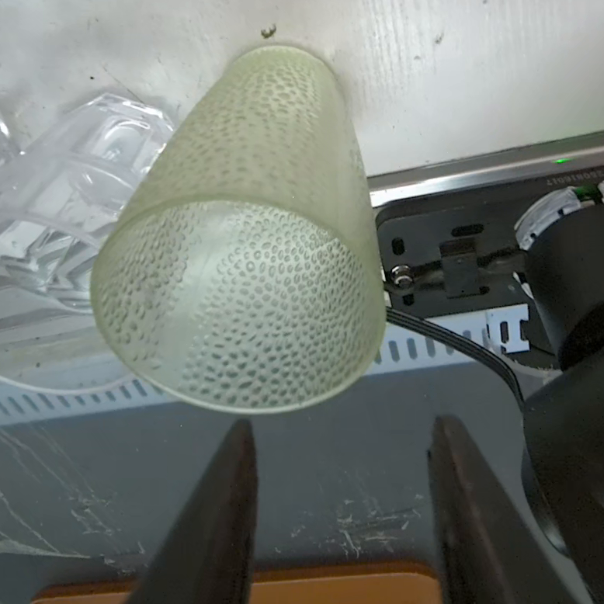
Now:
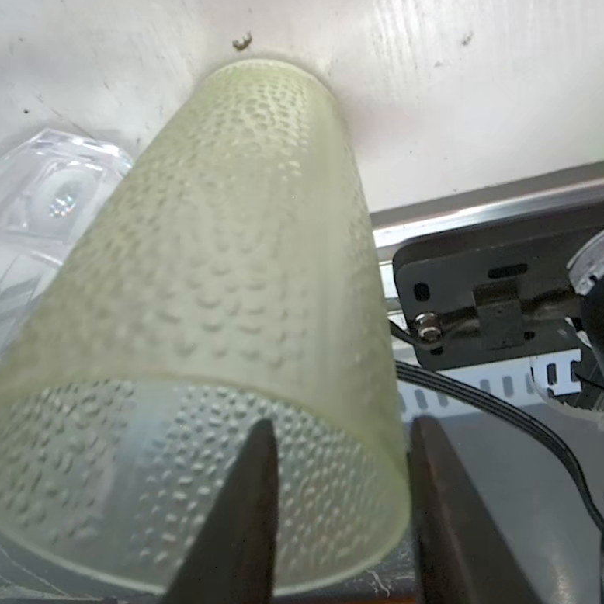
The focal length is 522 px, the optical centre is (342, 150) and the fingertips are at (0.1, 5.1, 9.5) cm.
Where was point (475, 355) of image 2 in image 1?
[440, 305]
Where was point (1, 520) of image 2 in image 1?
[105, 331]
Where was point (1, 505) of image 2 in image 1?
[106, 322]
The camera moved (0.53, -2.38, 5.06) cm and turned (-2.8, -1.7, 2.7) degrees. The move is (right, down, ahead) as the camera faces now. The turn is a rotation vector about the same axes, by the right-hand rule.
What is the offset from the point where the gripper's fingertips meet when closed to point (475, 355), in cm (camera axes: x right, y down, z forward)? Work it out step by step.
In image 1: (440, 305)
Lens distortion: small
Without the rotation = (440, 305) rotated by (2.8, 1.7, -2.7) degrees = (461, 273)
Shift in y = 273 - 355 = -82 px
Pixels from centre = 273 - 150 = 123 px
Depth = (focal length * move down - pixels from centre * move ahead) / shift = (522 * (-2.38) - 123 * 5.06) / (-82) = (-1242.36 - 622.38) / (-82) = -1864.74 / (-82) = 22.7 cm
Right of the camera ≈ 5.8 cm
Down from the camera ≈ 8.3 cm
Offset = (right, down, depth) - fingertips = (5.8, 8.3, 22.7) - (0.1, 5.1, 9.5) = (5.7, 3.2, 13.2) cm
Between the fingers? no
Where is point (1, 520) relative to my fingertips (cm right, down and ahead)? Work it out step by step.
In image 1: (105, 331)
Lens distortion: small
Without the rotation = (105, 331) rotated by (2.8, 1.7, -2.7) degrees = (135, 311)
Shift in y = 311 - 520 = -209 px
Pixels from centre = 311 - 150 = 161 px
Depth = (focal length * move down - pixels from centre * move ahead) / shift = (522 * (-2.38) - 161 * 5.06) / (-209) = (-1242.36 - 814.66) / (-209) = -2057.02 / (-209) = 9.8 cm
Right of the camera ≈ -6.5 cm
Down from the camera ≈ 6.5 cm
Offset = (right, down, depth) - fingertips = (-6.5, 6.5, 9.8) - (0.1, 5.1, 9.5) = (-6.6, 1.4, 0.3) cm
Between the fingers? no
